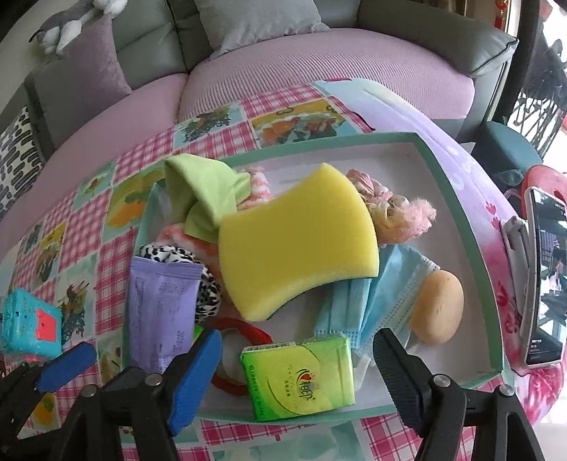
Not the pixel distance, the real one: how far is the light green cloth at (203, 197) from the lilac sofa at (331, 65)? A rough figure will do. Say it as you would aloud. forty-six centimetres
Not the pixel distance, the real one: how far is the yellow sponge at (296, 242) from the point at (329, 291)? A rough figure will do. Say it as you would aloud. five centimetres
Not the pixel distance, the real one: how far is the beige oval sponge at (437, 306) from the teal-rimmed tray at (457, 206)? A rough figure will do. Say it as you would aloud. ten centimetres
Not the pixel distance, the real one: how far is the blue face mask at (370, 302) from the green tissue pack at (299, 377)? A rough figure will do. Say it as you would aloud. seven centimetres
Not the pixel distance, the real one: how far is the point at (332, 335) from the point at (389, 188)? A rough figure will do. Say it as you would aloud. fifteen centimetres
Not the pixel distance, the real one: how far is the point at (303, 218) from the point at (453, 119)? A rough figure will do. Say it as you would aloud. seventy-three centimetres
What's the depth of the beige oval sponge at (437, 306) in this frame? A rough figure will do. Say it as you would aloud. twelve centimetres
